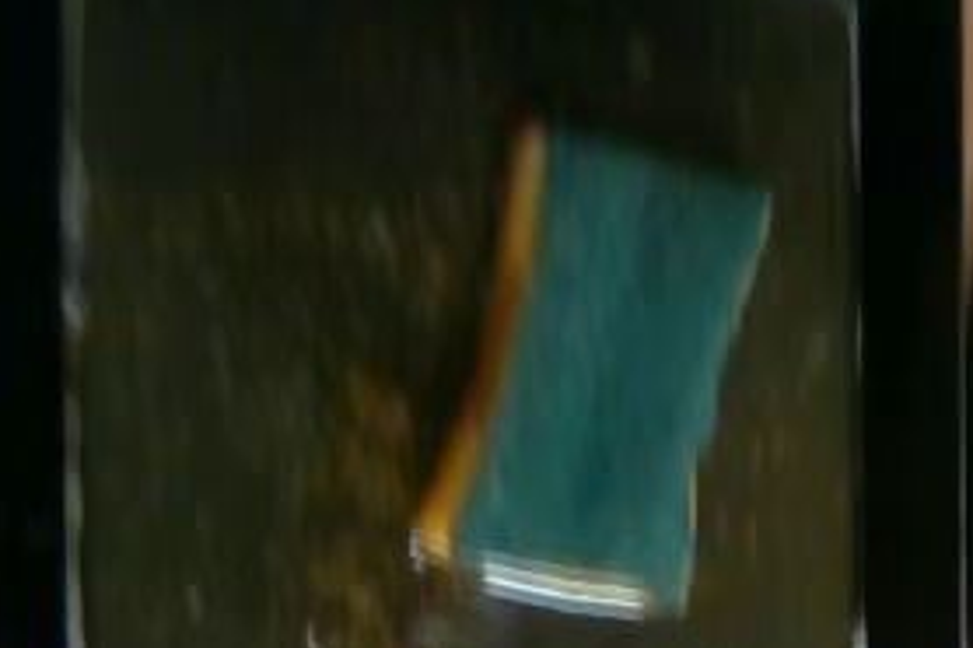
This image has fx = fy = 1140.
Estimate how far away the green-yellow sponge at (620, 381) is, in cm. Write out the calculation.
Physical span ≈ 4.9 cm
Edges: (481, 347), (715, 405)
Span in the image = sqrt((715 - 481)^2 + (405 - 347)^2) = 241 px
Depth = focal length * physical span / span in the image = 1140 * 4.9 / 241 = 23.2 cm
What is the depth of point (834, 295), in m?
0.268
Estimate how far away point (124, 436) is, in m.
0.233
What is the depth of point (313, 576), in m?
0.242
